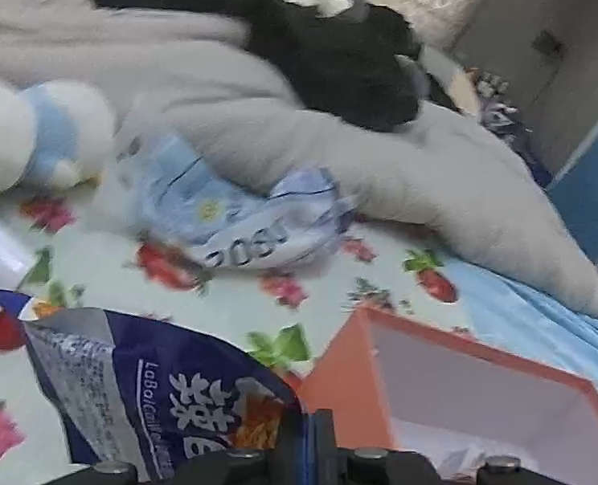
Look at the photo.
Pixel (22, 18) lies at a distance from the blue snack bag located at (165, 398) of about 26 inches.
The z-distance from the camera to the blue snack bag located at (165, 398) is 6 inches.
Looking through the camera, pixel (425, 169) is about 34 inches away.
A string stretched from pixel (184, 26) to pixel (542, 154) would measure 64 inches.
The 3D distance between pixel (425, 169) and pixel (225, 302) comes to 17 inches.
